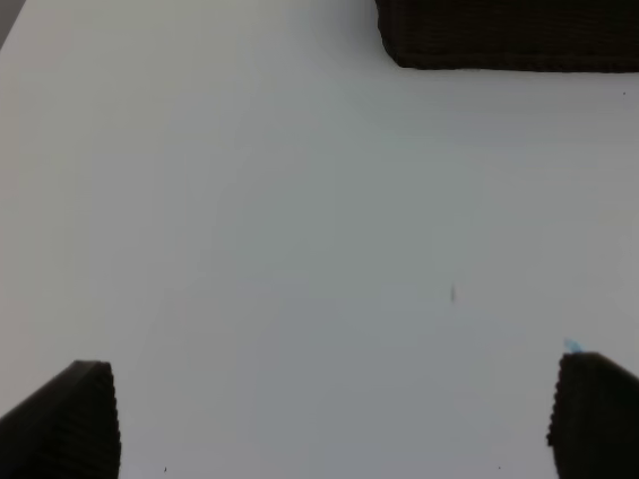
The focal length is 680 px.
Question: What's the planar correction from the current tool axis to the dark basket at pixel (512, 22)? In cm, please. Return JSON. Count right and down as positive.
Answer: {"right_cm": 13.6, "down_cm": -0.9}

